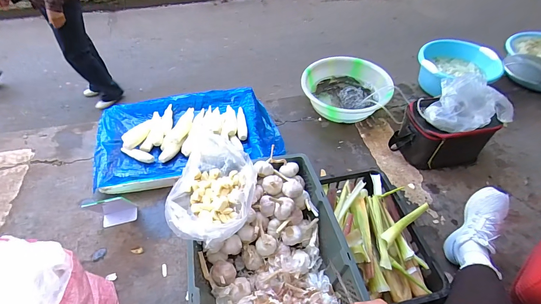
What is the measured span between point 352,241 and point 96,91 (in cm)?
258.8

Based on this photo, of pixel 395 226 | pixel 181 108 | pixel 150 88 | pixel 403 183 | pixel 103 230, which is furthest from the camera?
pixel 150 88

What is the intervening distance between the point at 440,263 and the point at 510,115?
562 mm

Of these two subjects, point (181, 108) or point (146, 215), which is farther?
point (181, 108)

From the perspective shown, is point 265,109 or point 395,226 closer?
point 395,226

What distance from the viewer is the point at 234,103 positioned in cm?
132.7

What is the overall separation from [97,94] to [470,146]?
8.782 feet

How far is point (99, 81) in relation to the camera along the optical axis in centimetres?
228.8

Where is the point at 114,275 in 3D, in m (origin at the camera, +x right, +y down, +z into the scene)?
(-0.470, 0.371, 0.881)

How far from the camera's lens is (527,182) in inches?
42.92

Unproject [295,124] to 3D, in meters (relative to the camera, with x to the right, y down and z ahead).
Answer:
(0.113, -0.123, 1.323)

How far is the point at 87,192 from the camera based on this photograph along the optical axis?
108.2cm

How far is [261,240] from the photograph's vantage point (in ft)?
2.403

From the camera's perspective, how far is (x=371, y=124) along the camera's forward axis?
1.309m

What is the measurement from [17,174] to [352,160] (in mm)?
1320

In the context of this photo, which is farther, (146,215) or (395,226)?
(146,215)

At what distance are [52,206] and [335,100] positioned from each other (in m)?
1.193

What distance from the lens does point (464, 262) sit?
77.7cm

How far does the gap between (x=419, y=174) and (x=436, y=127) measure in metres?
0.187

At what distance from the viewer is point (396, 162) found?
45.38 inches

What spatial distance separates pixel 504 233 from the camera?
3.202 feet

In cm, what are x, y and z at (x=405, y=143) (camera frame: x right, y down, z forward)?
(52.3, -3.2, 113.2)

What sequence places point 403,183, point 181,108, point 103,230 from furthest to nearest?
point 181,108 → point 403,183 → point 103,230
